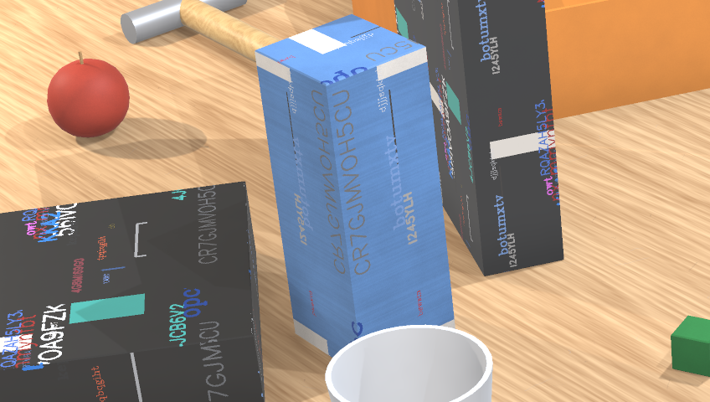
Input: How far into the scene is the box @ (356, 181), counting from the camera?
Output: 1.24 metres
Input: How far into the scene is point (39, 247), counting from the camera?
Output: 1.37 metres
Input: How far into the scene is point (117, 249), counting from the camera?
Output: 1.36 metres
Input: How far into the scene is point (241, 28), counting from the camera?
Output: 1.74 metres
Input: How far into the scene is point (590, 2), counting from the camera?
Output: 1.55 metres
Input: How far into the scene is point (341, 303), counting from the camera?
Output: 1.28 metres
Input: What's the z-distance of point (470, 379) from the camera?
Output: 1.11 metres
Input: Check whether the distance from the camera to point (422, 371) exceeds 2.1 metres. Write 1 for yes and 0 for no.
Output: 0
